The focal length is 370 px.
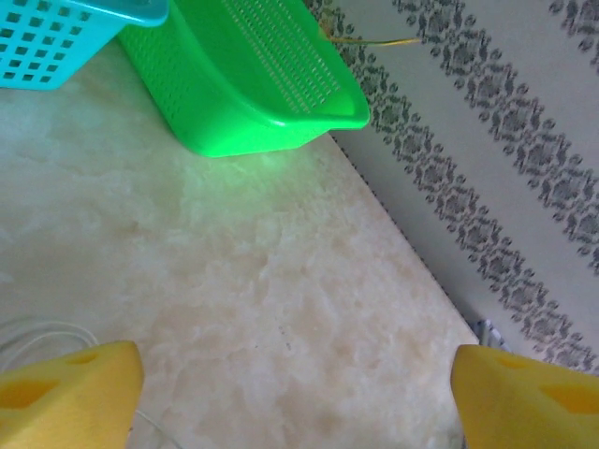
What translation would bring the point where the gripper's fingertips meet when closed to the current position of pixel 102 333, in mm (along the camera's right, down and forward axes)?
(-113, 28, 121)

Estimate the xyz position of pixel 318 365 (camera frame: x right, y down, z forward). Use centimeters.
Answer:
(2.2, 11.8, 31.6)

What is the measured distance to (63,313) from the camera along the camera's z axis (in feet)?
0.68

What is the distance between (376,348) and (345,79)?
0.32m

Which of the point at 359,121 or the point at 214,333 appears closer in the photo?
the point at 214,333

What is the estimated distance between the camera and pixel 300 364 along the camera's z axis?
303 millimetres

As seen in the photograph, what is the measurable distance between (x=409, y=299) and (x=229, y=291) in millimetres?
278

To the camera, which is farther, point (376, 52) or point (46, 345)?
point (376, 52)

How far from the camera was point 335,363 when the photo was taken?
0.33 meters

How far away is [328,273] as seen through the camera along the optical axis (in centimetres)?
39.1

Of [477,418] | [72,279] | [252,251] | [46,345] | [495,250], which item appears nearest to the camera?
[477,418]

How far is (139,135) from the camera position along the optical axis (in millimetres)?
312

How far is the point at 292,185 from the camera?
0.43m

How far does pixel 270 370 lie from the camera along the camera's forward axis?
280 mm

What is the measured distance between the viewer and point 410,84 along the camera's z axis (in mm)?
569

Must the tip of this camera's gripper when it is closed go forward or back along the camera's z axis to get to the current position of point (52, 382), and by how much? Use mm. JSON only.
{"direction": "back", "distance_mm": 22}

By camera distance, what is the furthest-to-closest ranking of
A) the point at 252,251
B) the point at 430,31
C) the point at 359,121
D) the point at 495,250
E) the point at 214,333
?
the point at 495,250 → the point at 430,31 → the point at 359,121 → the point at 252,251 → the point at 214,333

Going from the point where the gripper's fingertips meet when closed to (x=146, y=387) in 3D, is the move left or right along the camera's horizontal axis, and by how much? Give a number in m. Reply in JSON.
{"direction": "left", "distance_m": 0.088}

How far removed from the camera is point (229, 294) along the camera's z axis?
29.1 centimetres

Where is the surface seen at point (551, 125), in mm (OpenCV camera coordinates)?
(351, -138, 494)

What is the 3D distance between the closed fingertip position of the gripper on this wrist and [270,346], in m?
0.21

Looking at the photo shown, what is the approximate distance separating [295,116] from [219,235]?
118 millimetres

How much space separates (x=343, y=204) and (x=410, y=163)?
0.19 m

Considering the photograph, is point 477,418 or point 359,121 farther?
point 359,121

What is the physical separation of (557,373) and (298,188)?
37.2cm

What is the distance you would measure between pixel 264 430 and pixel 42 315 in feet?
0.52

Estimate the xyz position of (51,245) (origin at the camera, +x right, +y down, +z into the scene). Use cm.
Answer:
(-14.6, 1.1, 22.0)
